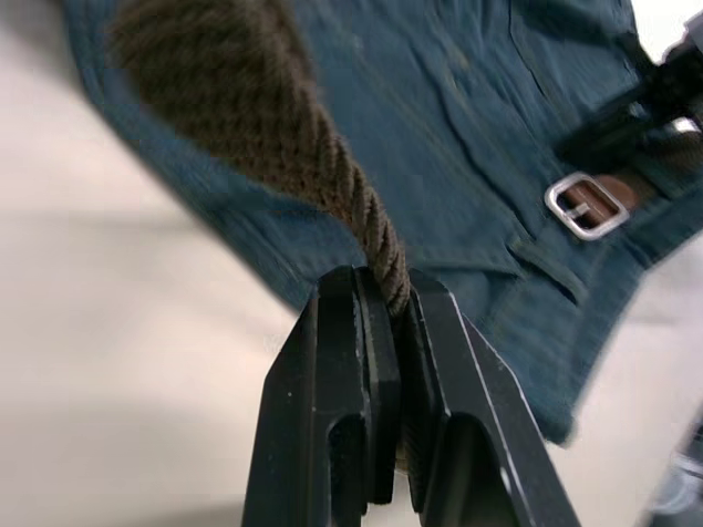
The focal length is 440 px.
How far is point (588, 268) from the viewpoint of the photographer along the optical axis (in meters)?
0.29

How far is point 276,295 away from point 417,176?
11.5 centimetres

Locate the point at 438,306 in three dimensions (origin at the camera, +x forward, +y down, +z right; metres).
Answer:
(0.071, 0.007, 0.014)

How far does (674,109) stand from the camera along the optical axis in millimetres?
310

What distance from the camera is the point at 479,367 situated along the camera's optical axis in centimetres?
6.3

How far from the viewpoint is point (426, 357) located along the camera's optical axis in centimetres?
6.3

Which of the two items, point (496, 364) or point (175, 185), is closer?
point (496, 364)

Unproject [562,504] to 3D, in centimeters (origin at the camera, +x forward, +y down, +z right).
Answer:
(5.2, 2.9, 2.5)

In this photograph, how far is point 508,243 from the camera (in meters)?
0.27

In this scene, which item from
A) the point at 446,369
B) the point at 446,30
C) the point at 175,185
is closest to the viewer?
the point at 446,369

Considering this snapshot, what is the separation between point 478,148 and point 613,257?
4.67 inches

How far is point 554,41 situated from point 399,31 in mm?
149

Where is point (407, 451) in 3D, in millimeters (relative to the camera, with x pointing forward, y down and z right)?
(65, 28, 8)

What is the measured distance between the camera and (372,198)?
0.235 ft

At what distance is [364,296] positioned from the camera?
0.245ft

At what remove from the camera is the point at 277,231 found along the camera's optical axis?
0.731 feet

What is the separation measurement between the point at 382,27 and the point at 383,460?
30.8cm

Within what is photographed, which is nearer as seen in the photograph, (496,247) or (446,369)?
(446,369)

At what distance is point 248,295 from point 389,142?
129 mm

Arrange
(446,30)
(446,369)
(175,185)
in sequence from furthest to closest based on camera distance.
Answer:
(446,30), (175,185), (446,369)

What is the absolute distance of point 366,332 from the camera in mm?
67

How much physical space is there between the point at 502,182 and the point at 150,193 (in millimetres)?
214

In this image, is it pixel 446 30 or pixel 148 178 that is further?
pixel 446 30
